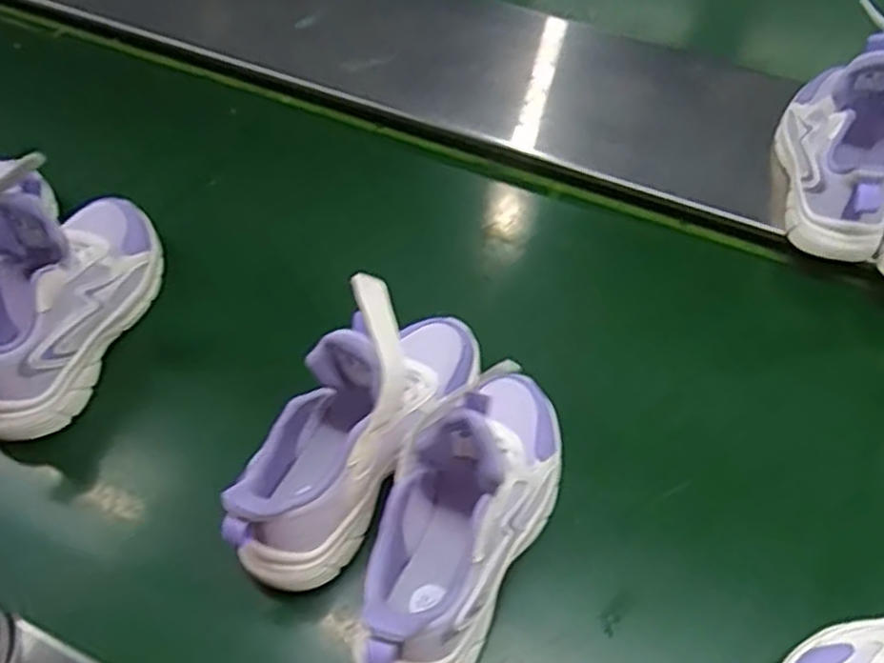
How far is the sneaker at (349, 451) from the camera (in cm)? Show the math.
Edges: (442, 316), (277, 590)
Actual size across the line of sight ≈ 22.2 cm
Size in the image = √((442 − 277)² + (590 − 316)²) = 320 px
Focal length ≈ 750 px
Depth = focal length × actual size ÷ size in the image = 750 × 22.2 ÷ 320 = 52.0 cm
